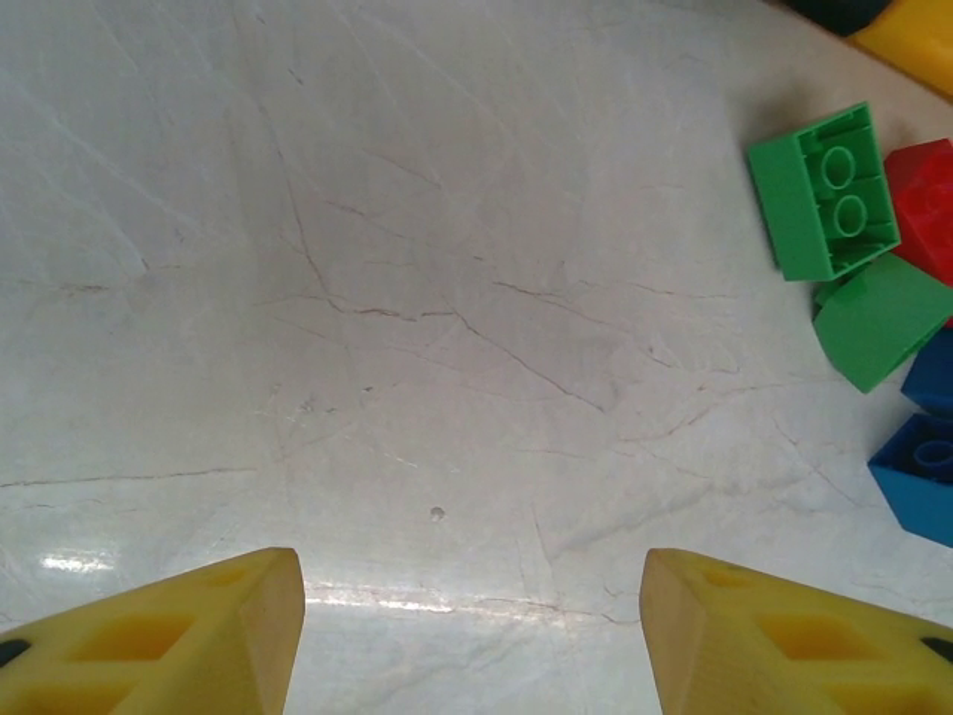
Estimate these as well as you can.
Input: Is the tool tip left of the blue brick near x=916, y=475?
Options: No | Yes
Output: Yes
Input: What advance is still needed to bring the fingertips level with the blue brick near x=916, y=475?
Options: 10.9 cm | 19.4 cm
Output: 10.9 cm
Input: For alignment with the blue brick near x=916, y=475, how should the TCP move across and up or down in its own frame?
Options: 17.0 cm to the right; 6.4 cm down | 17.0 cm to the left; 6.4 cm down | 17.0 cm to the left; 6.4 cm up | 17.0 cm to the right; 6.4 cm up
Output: 17.0 cm to the right; 6.4 cm down
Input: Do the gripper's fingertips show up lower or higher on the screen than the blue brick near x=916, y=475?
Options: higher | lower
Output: lower
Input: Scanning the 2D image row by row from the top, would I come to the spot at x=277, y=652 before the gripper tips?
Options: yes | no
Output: no
